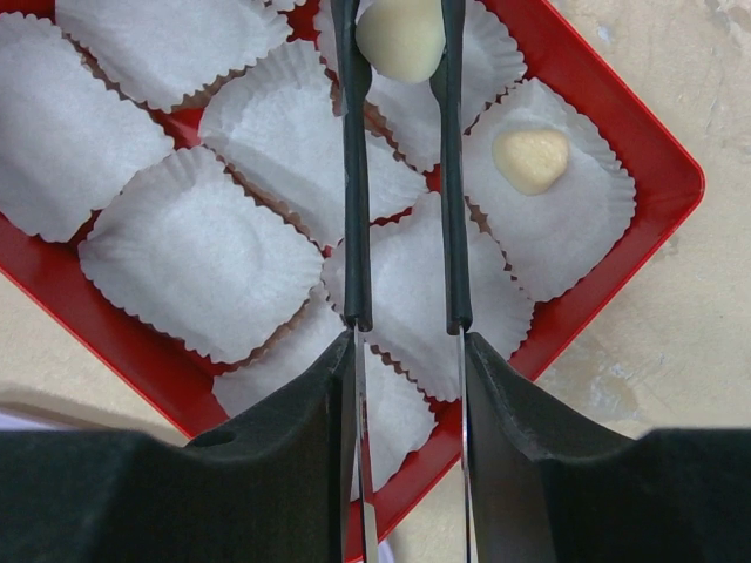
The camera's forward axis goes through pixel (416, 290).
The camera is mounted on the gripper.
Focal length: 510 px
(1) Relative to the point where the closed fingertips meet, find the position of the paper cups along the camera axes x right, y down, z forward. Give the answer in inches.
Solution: (-3.7, -1.2, 2.9)
